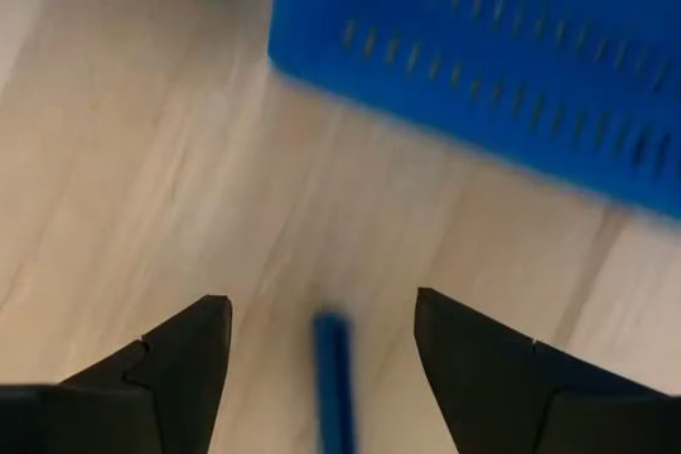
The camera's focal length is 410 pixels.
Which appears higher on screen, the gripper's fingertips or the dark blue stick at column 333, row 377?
In the photo, the gripper's fingertips appear higher than the dark blue stick at column 333, row 377.
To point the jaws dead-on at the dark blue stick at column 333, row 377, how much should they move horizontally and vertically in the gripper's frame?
It's 0.5 cm right and 3.0 cm down in the gripper's frame.
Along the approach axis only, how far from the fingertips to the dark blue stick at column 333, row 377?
Roughly 0.7 cm ahead of the tips.
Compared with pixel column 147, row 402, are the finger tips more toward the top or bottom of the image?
The finger tips are closer to the top edge than pixel column 147, row 402.
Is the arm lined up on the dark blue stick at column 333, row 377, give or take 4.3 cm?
Yes
